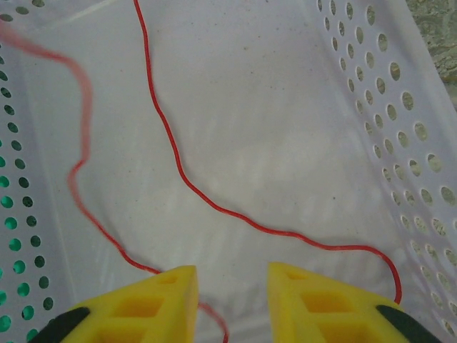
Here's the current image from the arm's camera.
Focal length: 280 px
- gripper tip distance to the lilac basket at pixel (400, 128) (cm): 10.8
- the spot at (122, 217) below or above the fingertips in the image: above
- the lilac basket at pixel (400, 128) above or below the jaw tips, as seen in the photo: above
